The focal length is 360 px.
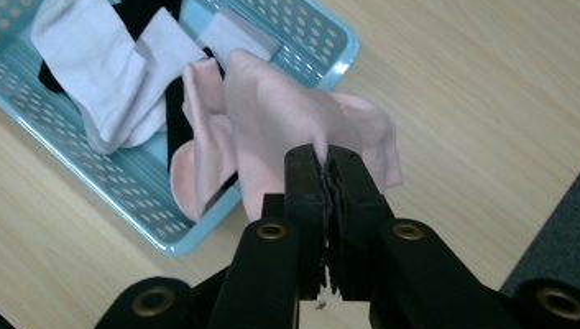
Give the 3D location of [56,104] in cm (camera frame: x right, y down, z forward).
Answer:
(-22.0, -5.7, 33.1)

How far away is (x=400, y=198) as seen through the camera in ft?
1.081

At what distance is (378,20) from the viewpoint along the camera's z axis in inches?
13.67

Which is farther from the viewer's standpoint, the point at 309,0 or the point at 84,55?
the point at 84,55

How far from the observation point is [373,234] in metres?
0.078

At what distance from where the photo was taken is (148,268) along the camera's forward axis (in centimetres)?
32.3

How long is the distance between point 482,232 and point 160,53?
13.21 inches

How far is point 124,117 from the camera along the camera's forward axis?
0.307 metres

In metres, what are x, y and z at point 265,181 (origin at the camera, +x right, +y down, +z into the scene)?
(-0.010, 0.007, 0.150)

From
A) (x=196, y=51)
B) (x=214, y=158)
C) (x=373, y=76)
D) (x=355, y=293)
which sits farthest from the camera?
(x=373, y=76)

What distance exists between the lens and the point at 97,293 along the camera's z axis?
32.0 centimetres

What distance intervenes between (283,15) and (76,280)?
11.74 inches

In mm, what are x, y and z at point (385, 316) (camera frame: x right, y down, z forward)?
(19, 31, 74)

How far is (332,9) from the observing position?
34.8cm

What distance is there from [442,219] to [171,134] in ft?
0.840

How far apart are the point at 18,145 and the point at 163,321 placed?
36.9 centimetres

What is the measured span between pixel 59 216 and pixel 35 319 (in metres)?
0.091

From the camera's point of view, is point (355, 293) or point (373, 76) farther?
point (373, 76)

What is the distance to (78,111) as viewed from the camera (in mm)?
334

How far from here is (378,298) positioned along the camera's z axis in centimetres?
7.8

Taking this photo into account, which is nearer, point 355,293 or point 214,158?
point 355,293

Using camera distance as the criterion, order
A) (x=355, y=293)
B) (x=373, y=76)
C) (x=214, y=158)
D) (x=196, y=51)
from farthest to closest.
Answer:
(x=373, y=76) → (x=196, y=51) → (x=214, y=158) → (x=355, y=293)

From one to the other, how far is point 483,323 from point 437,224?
11.75 inches
